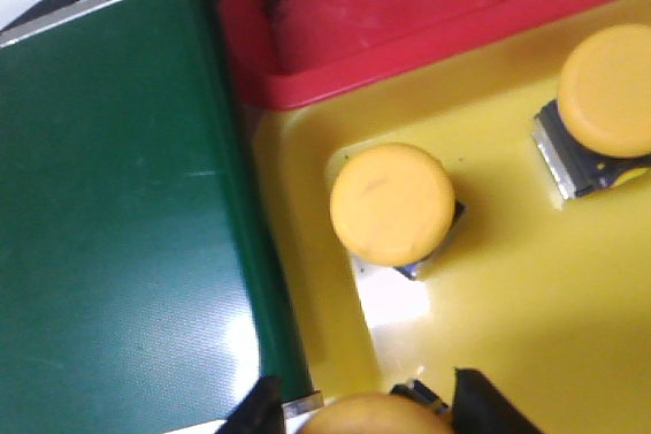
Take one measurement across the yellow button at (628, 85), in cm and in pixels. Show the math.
Physical size ≈ 3.9 cm
Edges: (628, 24), (628, 157)
Size in pixels = 157 - 24 = 133 px
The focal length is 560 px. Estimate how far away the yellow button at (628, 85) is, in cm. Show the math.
Depth = focal length × physical size / size in pixels = 560 × 3.9 / 133 = 16.4 cm
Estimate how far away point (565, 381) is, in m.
0.23
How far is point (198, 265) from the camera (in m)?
0.19
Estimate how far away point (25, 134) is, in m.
0.20
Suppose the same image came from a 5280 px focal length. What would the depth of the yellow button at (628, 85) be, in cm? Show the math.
Depth = focal length × physical size / size in pixels = 5280 × 3.9 / 133 = 154.8 cm
